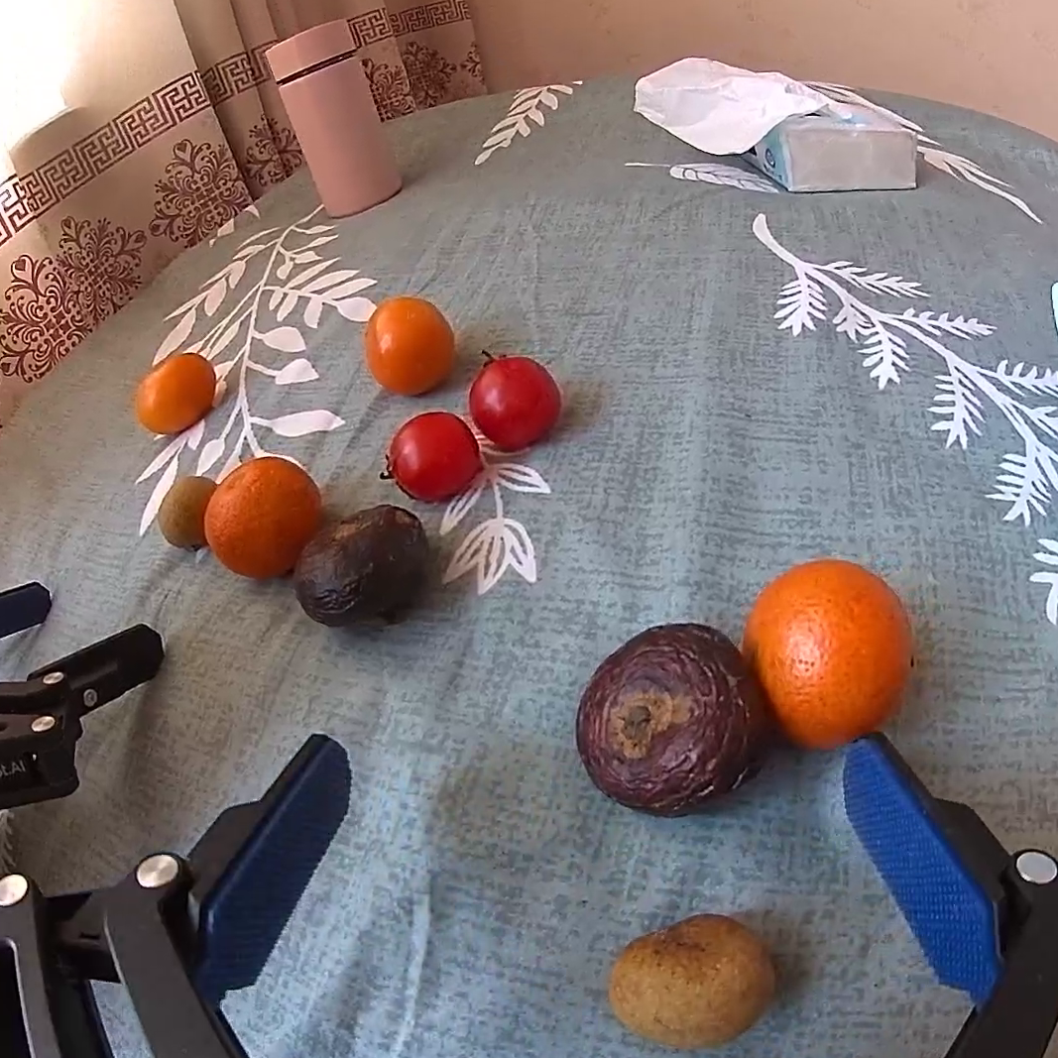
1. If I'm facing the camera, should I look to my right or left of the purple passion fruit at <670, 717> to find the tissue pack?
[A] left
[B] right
A
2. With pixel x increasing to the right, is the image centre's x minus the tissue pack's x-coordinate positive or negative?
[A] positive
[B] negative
B
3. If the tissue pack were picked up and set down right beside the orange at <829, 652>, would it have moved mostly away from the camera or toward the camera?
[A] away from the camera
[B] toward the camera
B
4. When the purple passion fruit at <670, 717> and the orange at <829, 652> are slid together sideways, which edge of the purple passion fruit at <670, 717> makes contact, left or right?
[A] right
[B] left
A
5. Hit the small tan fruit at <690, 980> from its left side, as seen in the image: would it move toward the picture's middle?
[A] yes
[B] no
B
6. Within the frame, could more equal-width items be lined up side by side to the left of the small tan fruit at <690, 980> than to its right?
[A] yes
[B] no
A
